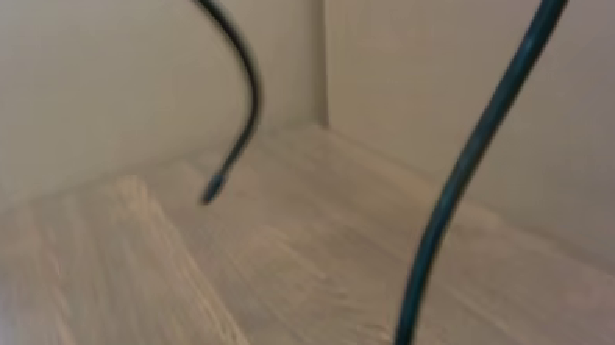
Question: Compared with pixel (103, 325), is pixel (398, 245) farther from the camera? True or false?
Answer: true

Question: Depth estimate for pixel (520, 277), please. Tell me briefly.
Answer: Close to 568 millimetres.

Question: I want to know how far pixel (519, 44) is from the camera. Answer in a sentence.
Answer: It's 612 millimetres away.

